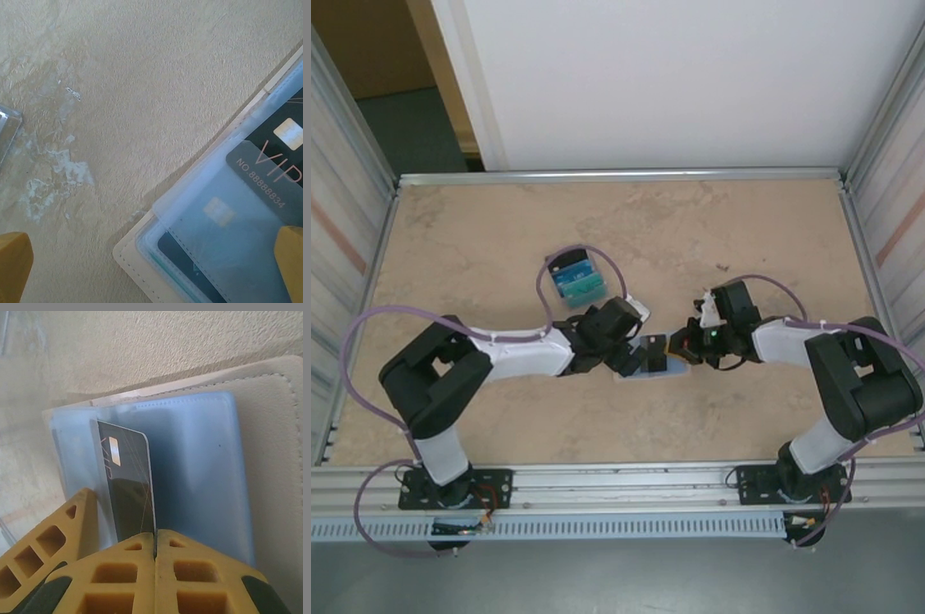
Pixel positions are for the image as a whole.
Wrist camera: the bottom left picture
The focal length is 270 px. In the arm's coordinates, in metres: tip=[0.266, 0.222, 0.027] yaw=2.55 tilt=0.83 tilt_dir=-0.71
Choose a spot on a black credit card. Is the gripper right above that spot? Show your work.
Black credit card: at (124, 479)
Spot straight below the gripper: (179, 530)
Gap right in the image ≈ -0.026 m
Gap up in the image ≈ 0.012 m
Image right, in the arm's axes = (cos(yaw), sin(yaw)) = (cos(2.55), sin(2.55)) = (-0.830, 0.558)
Image up, in the arm's axes = (-sin(yaw), cos(yaw)) = (-0.558, -0.830)
Move = gap right × image right + gap up × image up = -0.026 × (-0.830, 0.558) + 0.012 × (-0.558, -0.830) = (0.015, -0.024) m
Goal = tip + move = (0.266, 0.222) + (0.015, -0.024) = (0.281, 0.198) m
Distance to move = √(0.015² + (-0.024)²) = 0.028 m
Lined up (within 0.02 m)? 0.028 ≥ 0.02, so no
